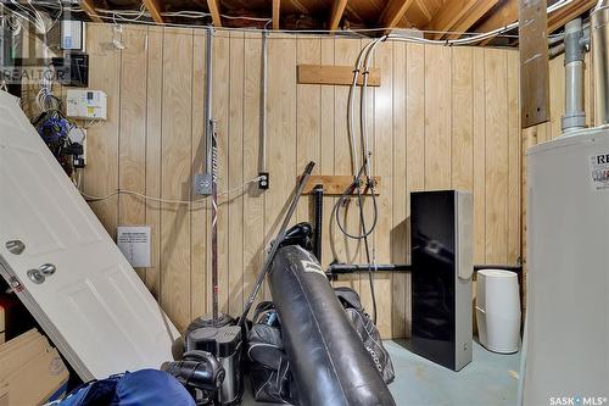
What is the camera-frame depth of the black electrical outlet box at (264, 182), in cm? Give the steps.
Opposite edges: (263, 171), (263, 190)
Actual span across the view ≈ 14.9 cm
Apparent span = 190 - 171 = 19 px
Focal length ≈ 270 px
Depth = focal length · actual span / apparent span = 270 · 14.9 / 19 = 211.7 cm
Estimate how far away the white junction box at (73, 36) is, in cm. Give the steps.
Opposite edges: (72, 20), (72, 50)
Actual span across the view ≈ 22.5 cm
Apparent span = 50 - 20 = 30 px
Depth = focal length · actual span / apparent span = 270 · 22.5 / 30 = 202.5 cm
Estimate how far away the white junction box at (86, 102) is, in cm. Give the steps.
Opposite edges: (65, 103), (107, 103)
Actual span across the view ≈ 31.1 cm
Apparent span = 107 - 65 = 42 px
Depth = focal length · actual span / apparent span = 270 · 31.1 / 42 = 199.9 cm
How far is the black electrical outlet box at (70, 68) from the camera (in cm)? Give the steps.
Opposite edges: (51, 63), (88, 63)
Actual span across the view ≈ 28.5 cm
Apparent span = 88 - 51 = 37 px
Depth = focal length · actual span / apparent span = 270 · 28.5 / 37 = 208.0 cm
